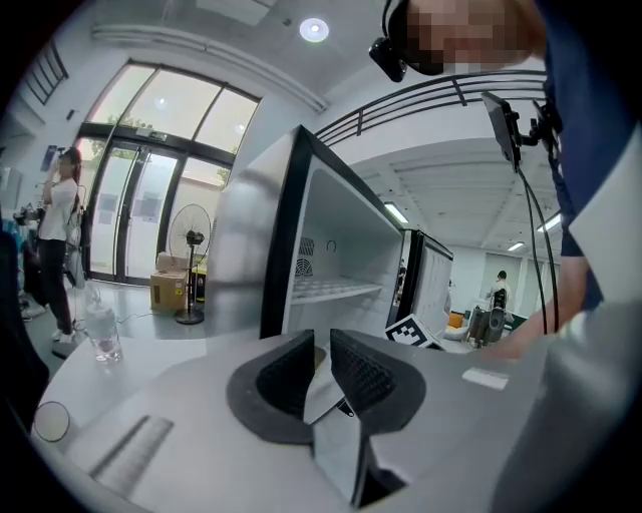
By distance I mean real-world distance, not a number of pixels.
pixel [297, 200] ↔ pixel [186, 264] distance - 2.46 m
pixel [431, 289] camera depth - 0.46 m
distance from camera to pixel [297, 200] - 0.13 m
distance from pixel [431, 289] to pixel [449, 323] - 4.51 m
3D distance between pixel [364, 162] and pixel [251, 184] - 2.06 m
